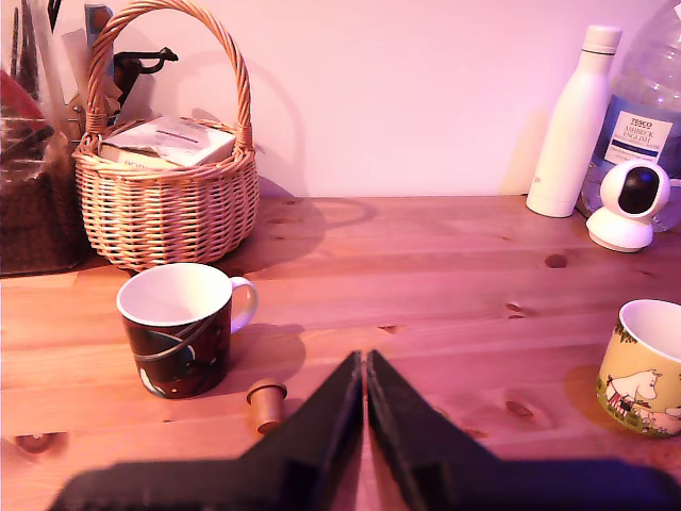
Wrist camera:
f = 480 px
From the lens, the table at (447, 276) is about 54.5cm away.
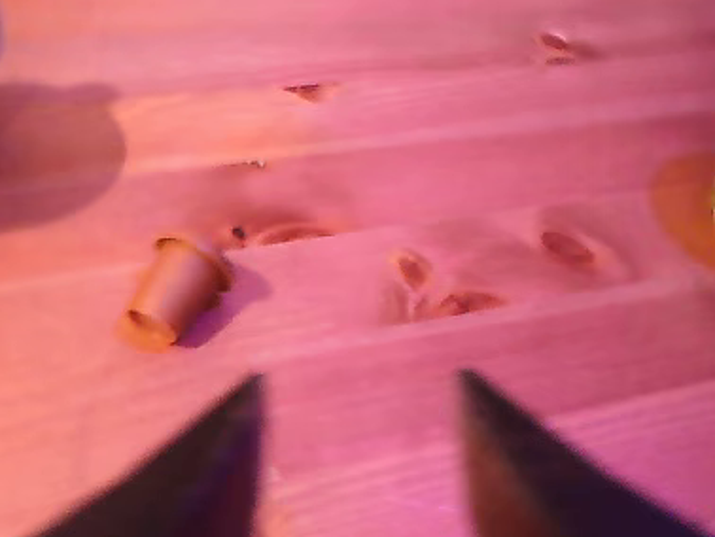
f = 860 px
From the lens, the toppled coffee capsule at (176, 288) is about 28.0cm away.
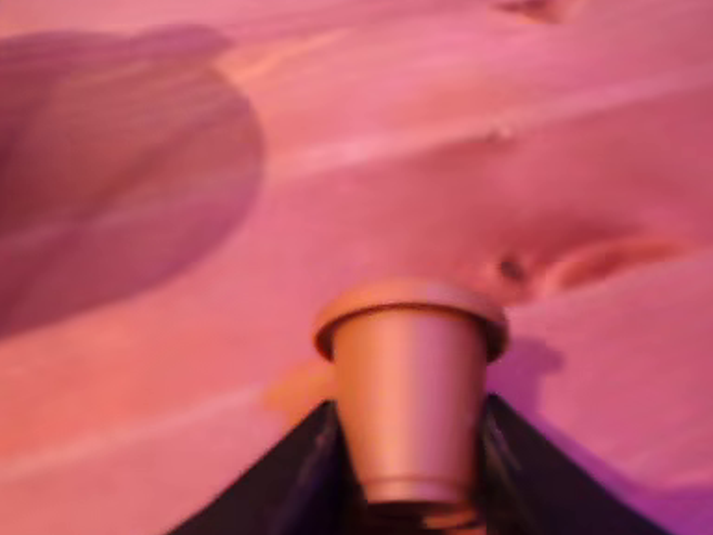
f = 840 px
From the lens, the capsule at (407, 389) is about 11.9cm away.
